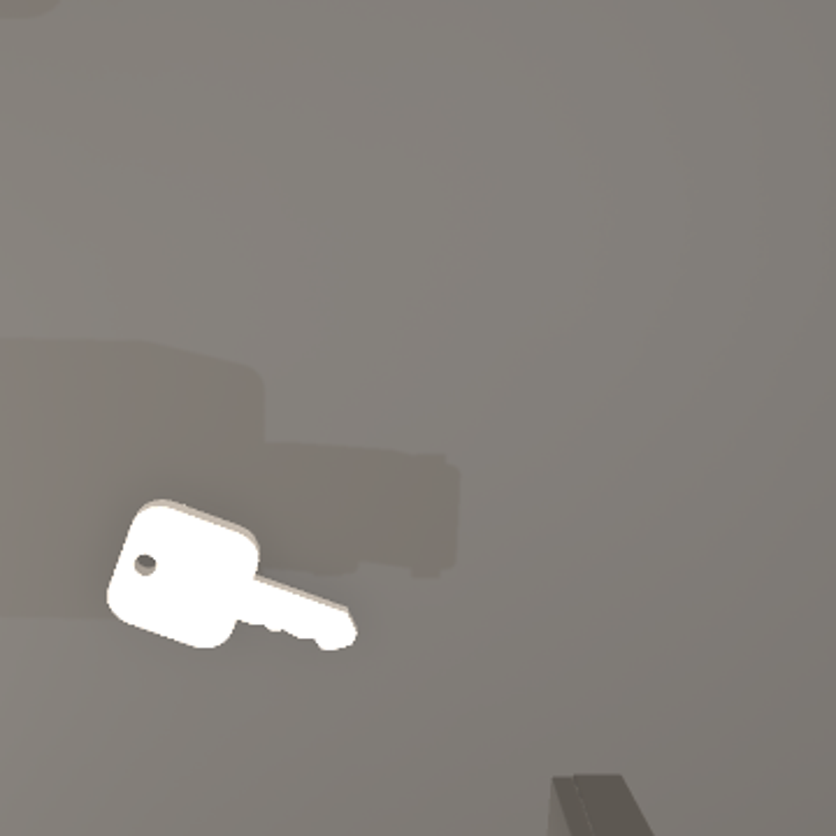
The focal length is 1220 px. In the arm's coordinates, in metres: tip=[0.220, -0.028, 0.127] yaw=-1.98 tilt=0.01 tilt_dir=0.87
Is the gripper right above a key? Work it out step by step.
Key: at (210, 584)
Where the gripper would land: (256, 538)
Error right in the image ≈ -0.008 m
Error up in the image ≈ -0.007 m
Image right, in the arm's axes = (cos(yaw), sin(yaw)) = (cos(-1.98), sin(-1.98)) = (-0.398, -0.917)
Image up, in the arm's axes = (-sin(yaw), cos(yaw)) = (0.917, -0.398)
Move = error right × image right + error up × image up = -0.008 × (-0.398, -0.917) + (-0.007) × (0.917, -0.398) = (-0.003, 0.010) m
Goal = tip + move = (0.220, -0.028) + (-0.003, 0.010) = (0.217, -0.018) m
Length of the move = √((-0.003)² + 0.010²) = 0.010 m
Lined up (within 0.02 m)? 0.010 < 0.02, so yes
